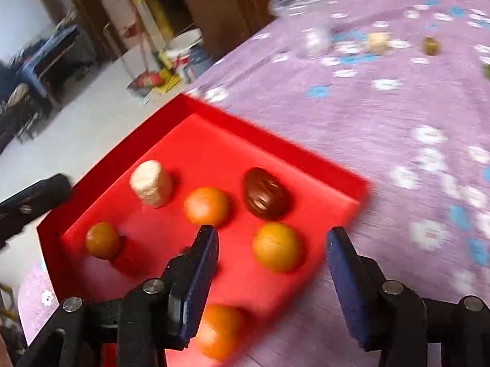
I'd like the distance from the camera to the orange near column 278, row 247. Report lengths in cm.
I'd estimate 16.8 cm.
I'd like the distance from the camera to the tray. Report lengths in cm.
I'd estimate 28.7 cm.
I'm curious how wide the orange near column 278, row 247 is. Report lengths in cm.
Around 3.4 cm, I'd say.
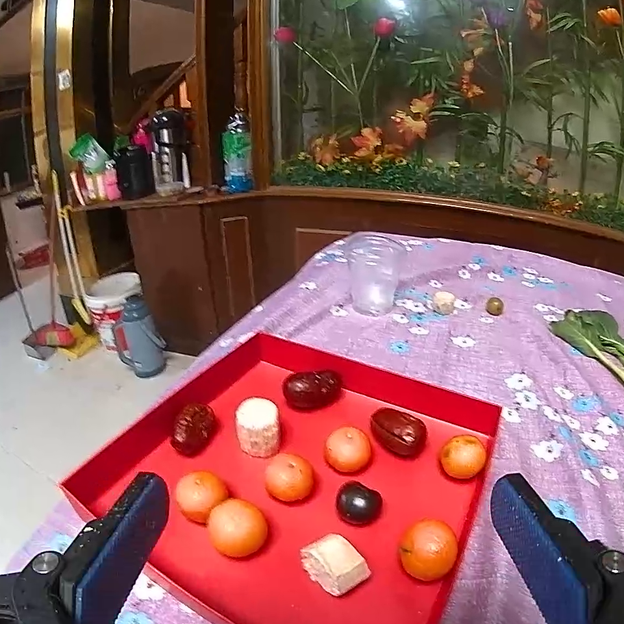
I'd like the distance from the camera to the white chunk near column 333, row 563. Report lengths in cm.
I'd estimate 19.0 cm.
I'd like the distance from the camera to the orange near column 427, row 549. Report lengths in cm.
I'd estimate 19.5 cm.
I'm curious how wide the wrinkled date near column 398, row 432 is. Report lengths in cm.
Around 3.1 cm, I'd say.
